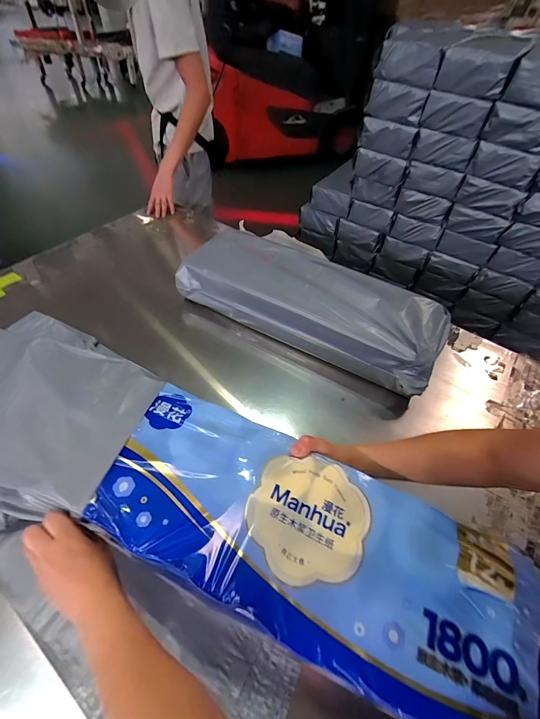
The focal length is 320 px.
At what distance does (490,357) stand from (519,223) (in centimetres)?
92.9

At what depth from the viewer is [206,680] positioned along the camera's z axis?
15.31 inches

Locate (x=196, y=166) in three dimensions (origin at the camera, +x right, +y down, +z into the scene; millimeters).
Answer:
(-298, -787, 1323)

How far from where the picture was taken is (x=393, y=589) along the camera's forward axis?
0.358 m

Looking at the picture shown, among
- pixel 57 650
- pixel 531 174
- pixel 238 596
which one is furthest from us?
pixel 531 174

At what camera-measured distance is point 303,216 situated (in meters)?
1.806

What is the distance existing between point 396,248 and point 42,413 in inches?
65.43

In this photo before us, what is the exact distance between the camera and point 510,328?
62.56 inches

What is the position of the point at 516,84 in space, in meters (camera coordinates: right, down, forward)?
(0.947, -1.057, 1.249)

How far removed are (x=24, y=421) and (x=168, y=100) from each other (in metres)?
1.182

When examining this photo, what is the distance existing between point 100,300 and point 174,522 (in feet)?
2.371

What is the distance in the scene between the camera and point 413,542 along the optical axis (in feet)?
1.282

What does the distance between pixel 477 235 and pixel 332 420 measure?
1298mm

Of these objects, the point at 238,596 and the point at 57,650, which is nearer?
the point at 238,596

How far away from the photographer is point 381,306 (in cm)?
69.2

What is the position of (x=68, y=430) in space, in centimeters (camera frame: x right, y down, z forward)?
(-26.8, 9.4, 43.2)

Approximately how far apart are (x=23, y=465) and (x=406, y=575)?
477 mm

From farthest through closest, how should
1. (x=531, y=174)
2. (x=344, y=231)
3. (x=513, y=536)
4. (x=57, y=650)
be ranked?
(x=344, y=231), (x=531, y=174), (x=513, y=536), (x=57, y=650)

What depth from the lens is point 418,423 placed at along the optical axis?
26.51 inches

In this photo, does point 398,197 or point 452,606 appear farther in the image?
point 398,197

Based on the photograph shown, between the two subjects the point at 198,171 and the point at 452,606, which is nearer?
the point at 452,606

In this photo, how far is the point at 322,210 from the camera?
175.7 centimetres

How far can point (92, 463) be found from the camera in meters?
0.411
